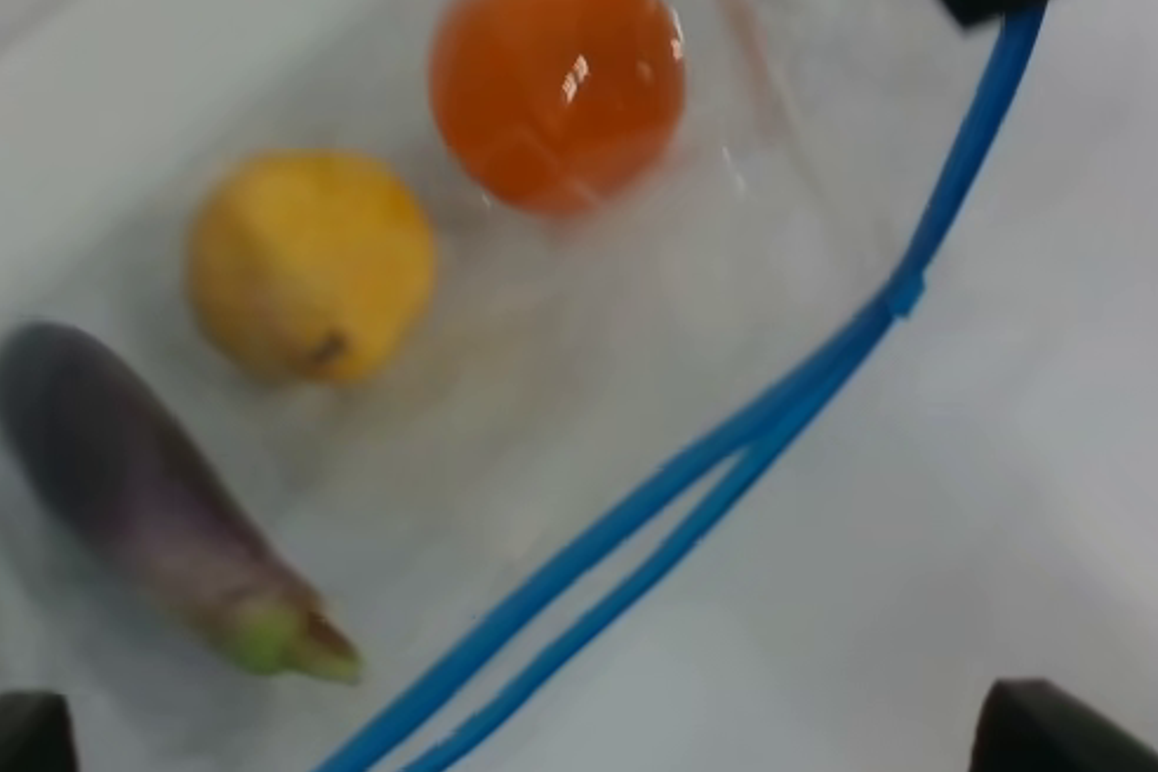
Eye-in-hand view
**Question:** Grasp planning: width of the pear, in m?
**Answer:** about 0.070 m

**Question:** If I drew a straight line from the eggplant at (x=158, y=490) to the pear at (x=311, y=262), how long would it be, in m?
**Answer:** about 0.074 m

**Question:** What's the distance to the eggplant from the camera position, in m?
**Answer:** about 0.387 m

